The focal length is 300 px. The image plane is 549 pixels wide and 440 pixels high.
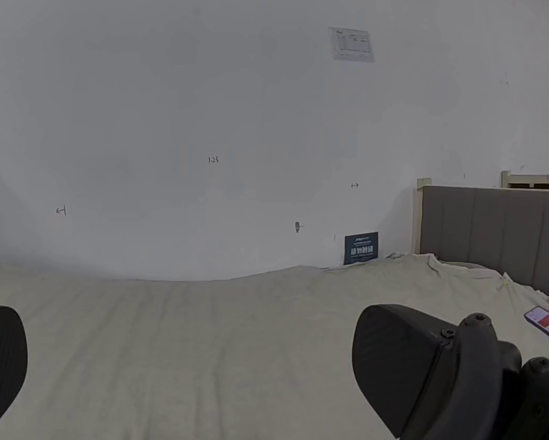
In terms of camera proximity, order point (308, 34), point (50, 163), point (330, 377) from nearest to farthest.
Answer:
point (330, 377) → point (50, 163) → point (308, 34)

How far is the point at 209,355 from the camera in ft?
2.02

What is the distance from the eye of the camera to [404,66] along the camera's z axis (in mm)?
1279

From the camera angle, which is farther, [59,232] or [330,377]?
[59,232]

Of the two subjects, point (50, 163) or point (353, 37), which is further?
point (353, 37)

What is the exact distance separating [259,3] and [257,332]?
4.102 ft

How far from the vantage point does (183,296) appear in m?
0.93

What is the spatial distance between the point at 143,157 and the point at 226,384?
874 millimetres

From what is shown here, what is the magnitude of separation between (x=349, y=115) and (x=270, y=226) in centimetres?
58.4

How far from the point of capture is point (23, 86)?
0.85 metres

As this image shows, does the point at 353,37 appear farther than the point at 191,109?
Yes

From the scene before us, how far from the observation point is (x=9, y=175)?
2.958 ft

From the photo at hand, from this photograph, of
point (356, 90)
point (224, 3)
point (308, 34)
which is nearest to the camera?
point (224, 3)

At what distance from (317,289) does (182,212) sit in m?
0.58

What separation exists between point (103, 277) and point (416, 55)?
1.81 meters

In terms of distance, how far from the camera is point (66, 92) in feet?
3.00

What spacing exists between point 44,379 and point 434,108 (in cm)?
178.7

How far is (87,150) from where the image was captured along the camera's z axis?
3.223ft

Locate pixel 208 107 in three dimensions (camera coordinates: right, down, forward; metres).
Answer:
(-0.248, -0.436, 1.078)

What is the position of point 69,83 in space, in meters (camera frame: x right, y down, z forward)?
(-0.822, -0.545, 0.911)

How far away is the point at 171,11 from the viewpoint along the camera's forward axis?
96.8 centimetres

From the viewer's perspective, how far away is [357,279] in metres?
1.08

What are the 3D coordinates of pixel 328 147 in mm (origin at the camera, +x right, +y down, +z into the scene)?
(236, -293, 1229)
